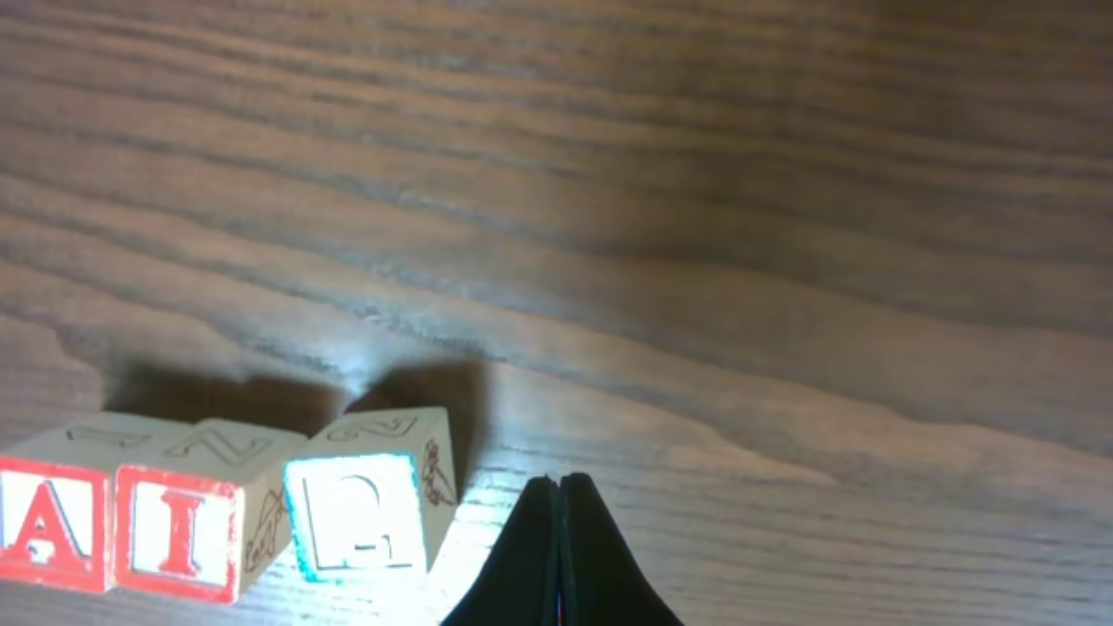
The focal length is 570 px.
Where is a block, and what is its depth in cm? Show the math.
Position in the image: (59, 466)
Opposite edges: (69, 588), (100, 415)
Size in pixels = √((100 - 69)² + (588 - 415)²) = 176 px
Physical size ≈ 4.2 cm
Depth = focal length · physical size / size in pixels = 570 · 4.2 / 176 = 13.6 cm
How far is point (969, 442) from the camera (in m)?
0.14
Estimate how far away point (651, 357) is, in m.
0.14
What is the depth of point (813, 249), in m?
0.14
